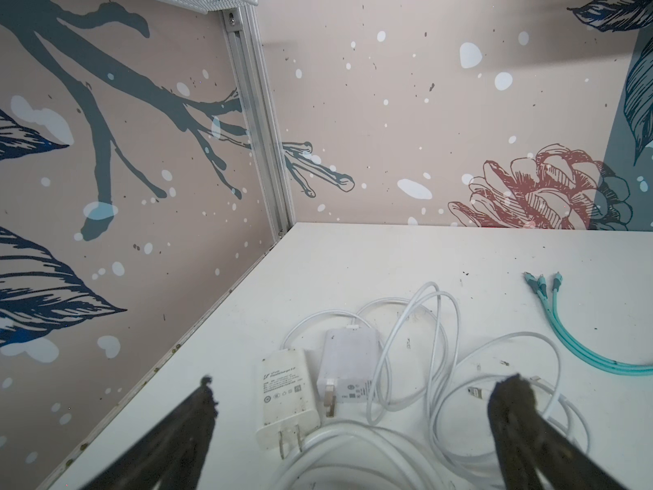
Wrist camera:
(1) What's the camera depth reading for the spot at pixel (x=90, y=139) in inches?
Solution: 11.5 in
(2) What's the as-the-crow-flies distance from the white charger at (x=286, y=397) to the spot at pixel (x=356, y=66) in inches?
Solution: 17.7 in
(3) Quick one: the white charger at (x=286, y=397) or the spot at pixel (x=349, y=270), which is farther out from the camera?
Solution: the spot at pixel (x=349, y=270)
